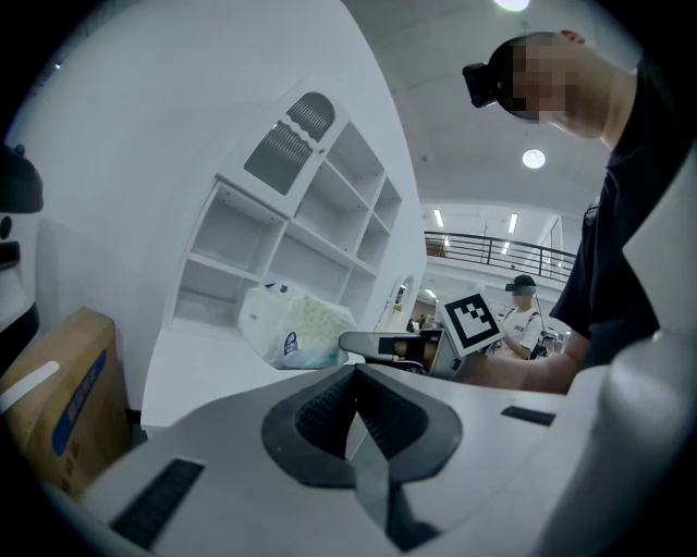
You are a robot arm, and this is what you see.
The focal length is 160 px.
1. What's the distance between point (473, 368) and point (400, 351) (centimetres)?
8.4 centimetres.
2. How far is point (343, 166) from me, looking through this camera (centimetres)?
97.1 centimetres.
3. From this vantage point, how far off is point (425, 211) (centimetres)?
521.8 centimetres.
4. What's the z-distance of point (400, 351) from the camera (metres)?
0.177 metres.
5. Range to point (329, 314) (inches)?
7.8 inches.
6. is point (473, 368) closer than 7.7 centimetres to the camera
No.
